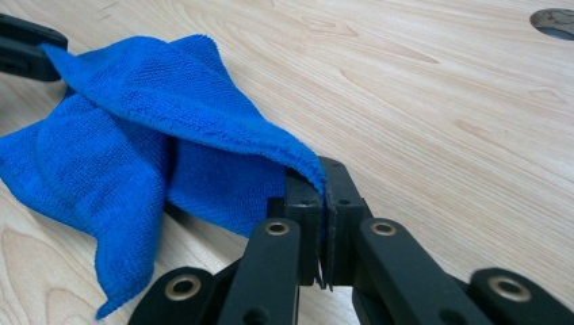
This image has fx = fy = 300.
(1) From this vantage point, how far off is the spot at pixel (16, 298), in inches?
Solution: The camera is 5.9in from the spot at pixel (16, 298).
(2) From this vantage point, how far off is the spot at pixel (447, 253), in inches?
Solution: The camera is 5.7in from the spot at pixel (447, 253).
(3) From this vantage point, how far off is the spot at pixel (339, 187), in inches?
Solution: The camera is 3.4in from the spot at pixel (339, 187).
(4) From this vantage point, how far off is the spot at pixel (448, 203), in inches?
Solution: The camera is 6.3in from the spot at pixel (448, 203).
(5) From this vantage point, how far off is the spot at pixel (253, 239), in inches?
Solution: The camera is 2.6in from the spot at pixel (253, 239).
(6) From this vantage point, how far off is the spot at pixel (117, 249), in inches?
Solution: The camera is 4.5in from the spot at pixel (117, 249).
